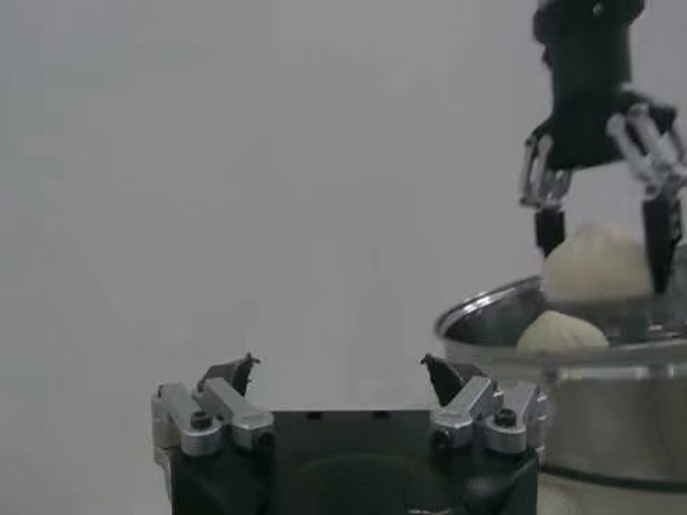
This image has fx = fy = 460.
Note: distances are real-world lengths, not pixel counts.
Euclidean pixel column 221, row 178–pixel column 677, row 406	528 mm.
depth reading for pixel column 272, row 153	621 mm.
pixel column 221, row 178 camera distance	606 mm.
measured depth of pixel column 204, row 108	602 mm.
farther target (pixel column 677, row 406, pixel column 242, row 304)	Pixel column 242, row 304.
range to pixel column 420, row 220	668 mm.
